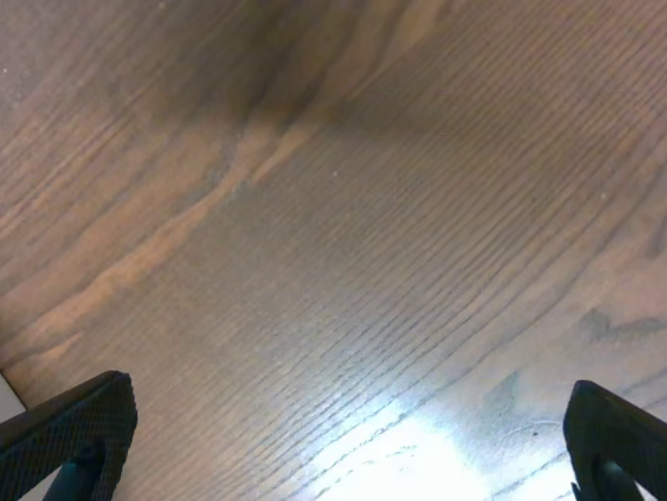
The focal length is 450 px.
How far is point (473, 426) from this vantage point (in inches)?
10.31

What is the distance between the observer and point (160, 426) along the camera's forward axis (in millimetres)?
278

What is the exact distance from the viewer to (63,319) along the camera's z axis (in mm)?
280

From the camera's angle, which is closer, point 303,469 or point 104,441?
point 104,441

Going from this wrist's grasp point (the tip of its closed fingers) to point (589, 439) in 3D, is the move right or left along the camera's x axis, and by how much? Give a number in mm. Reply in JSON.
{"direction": "right", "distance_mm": 47}

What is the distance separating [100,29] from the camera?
27.1 centimetres

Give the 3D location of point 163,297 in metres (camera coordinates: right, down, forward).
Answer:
(-0.103, 0.028, 0.274)

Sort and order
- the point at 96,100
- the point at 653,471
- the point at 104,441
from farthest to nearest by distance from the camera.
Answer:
the point at 96,100, the point at 104,441, the point at 653,471

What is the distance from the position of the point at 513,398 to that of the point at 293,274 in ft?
0.48

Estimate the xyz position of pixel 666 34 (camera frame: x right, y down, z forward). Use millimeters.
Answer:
(186, -121, 244)

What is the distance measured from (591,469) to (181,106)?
264 millimetres

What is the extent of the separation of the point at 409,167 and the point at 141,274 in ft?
0.57

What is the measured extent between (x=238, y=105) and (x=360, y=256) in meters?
0.11

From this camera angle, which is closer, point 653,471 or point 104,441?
point 653,471

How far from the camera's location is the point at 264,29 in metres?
0.26

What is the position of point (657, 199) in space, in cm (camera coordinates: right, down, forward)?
(18.3, -2.9, 24.8)

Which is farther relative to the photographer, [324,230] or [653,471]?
[324,230]

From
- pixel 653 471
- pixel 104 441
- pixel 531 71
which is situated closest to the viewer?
pixel 653 471

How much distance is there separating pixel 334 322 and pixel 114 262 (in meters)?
0.14

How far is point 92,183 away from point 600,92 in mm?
302

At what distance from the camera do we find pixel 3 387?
11.09 inches

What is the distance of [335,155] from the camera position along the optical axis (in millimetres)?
262

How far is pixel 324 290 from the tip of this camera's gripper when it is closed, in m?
0.17

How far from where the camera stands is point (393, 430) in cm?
26.6

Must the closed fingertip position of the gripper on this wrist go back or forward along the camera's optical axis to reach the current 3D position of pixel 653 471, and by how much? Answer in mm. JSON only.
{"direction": "back", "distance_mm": 28}

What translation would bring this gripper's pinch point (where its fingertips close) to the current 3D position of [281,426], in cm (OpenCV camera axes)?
(-3.3, 7.1, 17.6)

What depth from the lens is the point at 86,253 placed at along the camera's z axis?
277 millimetres
